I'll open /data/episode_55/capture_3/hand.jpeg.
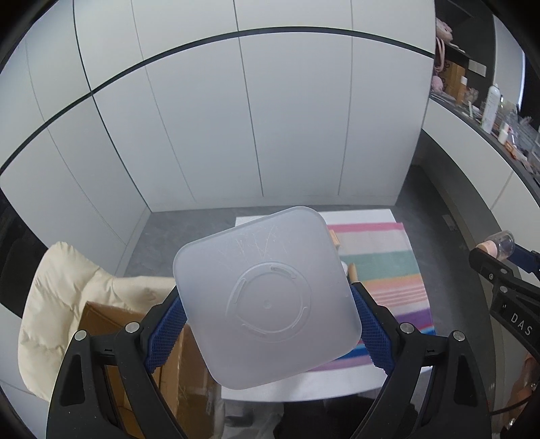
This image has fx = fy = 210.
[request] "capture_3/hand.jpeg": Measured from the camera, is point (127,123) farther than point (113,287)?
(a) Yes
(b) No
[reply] (a) Yes
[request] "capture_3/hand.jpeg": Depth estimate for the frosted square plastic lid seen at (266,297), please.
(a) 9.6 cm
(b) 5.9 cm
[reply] (a) 9.6 cm
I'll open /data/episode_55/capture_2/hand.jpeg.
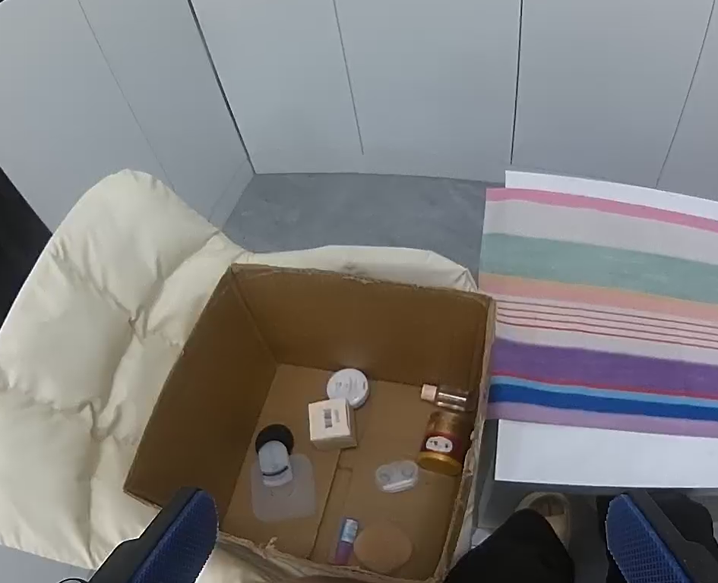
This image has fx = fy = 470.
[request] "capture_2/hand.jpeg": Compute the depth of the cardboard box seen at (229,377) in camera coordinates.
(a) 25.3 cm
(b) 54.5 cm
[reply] (b) 54.5 cm
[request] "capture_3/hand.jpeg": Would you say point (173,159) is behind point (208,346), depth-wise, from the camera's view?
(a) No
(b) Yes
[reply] (b) Yes
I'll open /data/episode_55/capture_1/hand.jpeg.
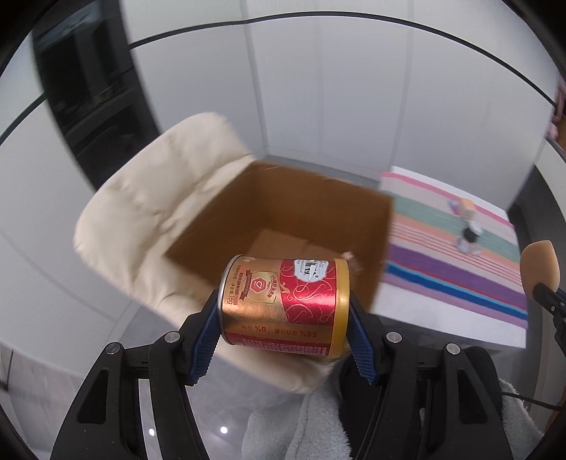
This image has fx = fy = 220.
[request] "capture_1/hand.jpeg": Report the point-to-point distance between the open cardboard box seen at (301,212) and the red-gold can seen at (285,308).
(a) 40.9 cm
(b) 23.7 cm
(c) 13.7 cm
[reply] (a) 40.9 cm
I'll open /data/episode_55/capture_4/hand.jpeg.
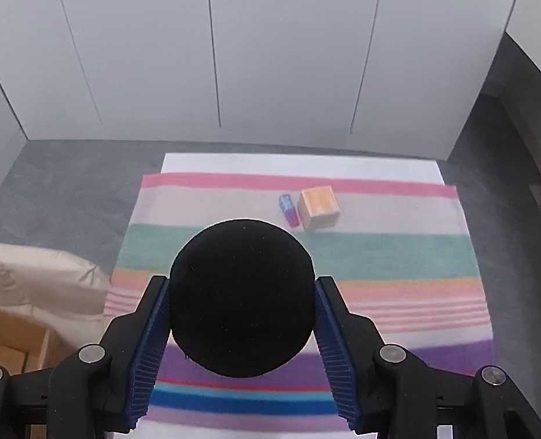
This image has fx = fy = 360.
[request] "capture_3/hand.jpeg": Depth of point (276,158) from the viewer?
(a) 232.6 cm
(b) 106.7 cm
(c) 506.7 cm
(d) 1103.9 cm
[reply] (b) 106.7 cm
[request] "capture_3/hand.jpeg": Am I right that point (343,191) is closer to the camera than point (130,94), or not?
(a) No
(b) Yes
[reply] (a) No
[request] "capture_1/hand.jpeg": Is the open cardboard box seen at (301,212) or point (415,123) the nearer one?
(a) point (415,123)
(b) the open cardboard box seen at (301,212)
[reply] (b) the open cardboard box seen at (301,212)
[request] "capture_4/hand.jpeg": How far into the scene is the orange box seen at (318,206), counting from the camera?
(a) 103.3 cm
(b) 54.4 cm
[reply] (b) 54.4 cm
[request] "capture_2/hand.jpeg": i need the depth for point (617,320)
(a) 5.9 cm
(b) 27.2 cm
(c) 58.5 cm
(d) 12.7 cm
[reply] (c) 58.5 cm
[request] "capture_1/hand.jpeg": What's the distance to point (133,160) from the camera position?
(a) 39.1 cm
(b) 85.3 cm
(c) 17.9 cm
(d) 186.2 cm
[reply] (a) 39.1 cm
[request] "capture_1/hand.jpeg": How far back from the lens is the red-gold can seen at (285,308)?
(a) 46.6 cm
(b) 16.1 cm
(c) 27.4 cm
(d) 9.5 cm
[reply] (d) 9.5 cm
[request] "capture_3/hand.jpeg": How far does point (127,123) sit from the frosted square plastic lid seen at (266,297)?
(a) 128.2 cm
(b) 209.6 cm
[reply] (a) 128.2 cm
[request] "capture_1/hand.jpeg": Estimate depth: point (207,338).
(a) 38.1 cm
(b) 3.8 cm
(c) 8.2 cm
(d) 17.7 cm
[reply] (c) 8.2 cm
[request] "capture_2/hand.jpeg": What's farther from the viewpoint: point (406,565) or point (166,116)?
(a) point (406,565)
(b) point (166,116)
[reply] (b) point (166,116)
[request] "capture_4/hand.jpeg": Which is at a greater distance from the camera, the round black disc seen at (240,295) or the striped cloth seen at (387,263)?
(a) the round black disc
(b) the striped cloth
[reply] (b) the striped cloth
